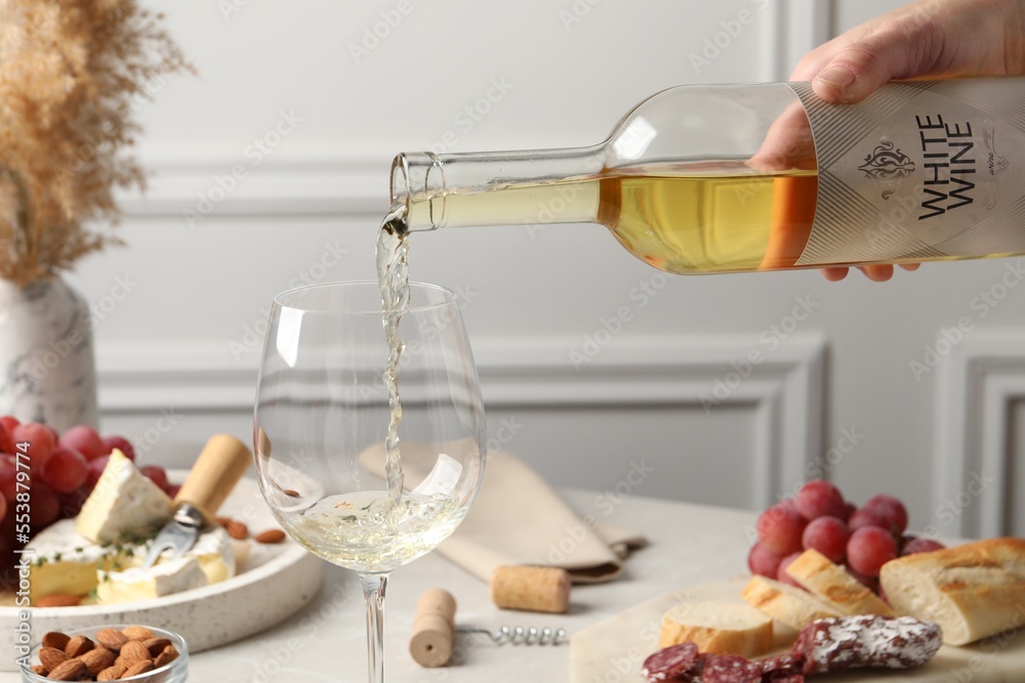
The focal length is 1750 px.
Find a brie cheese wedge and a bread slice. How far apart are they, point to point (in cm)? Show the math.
Brie cheese wedge: at (122, 504), depth ~ 101.6 cm
Bread slice: at (719, 628), depth ~ 94.0 cm
Difference in the image plane ~ 34.2 cm
Depth difference = 101.6 - 94.0 = 7.6 cm
Distance = sqrt(difference in the image plane**2 + depth difference**2) = sqrt(34.2**2 + 7.6**2) = 35.0 cm
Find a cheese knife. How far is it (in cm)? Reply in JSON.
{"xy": [202, 495], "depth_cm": 107.2}
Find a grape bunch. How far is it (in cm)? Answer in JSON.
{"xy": [833, 532], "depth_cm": 103.3}
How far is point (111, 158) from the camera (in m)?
1.315
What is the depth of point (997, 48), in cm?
104.9
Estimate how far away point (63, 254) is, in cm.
129.1
